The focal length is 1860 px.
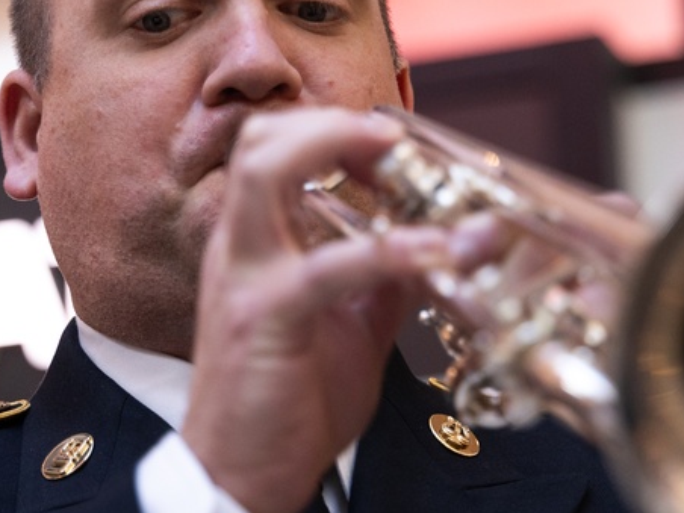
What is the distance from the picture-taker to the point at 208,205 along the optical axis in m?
2.02

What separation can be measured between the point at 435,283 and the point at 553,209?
5.4 inches

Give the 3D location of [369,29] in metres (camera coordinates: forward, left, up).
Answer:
(2.20, -0.03, 0.27)

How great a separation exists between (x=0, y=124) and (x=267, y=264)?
0.90m

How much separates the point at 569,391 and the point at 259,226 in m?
0.31

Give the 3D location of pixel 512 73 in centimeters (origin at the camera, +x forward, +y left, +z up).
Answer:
(433, -40, 43)

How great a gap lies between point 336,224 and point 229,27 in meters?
0.31

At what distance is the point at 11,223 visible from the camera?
4245mm

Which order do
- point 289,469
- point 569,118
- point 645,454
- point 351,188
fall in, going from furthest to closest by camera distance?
point 569,118 > point 351,188 > point 289,469 > point 645,454

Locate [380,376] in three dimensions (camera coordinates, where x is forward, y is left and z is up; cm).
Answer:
(172, -4, -11)

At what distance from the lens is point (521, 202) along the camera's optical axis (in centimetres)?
159

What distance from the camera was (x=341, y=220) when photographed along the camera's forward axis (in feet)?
6.14

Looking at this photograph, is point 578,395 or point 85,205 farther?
point 85,205

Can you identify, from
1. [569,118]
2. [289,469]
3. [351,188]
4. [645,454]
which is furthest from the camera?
[569,118]

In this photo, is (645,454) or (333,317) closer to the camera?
(645,454)

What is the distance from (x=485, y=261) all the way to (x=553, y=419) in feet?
2.29

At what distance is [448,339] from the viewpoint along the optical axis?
6.01 feet

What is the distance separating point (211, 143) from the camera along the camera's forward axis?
201 cm

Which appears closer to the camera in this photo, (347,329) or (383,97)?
(347,329)

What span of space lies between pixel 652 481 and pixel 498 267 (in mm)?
299

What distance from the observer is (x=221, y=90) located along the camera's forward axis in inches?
79.3

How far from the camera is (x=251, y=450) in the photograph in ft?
5.21

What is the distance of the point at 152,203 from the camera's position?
206 centimetres
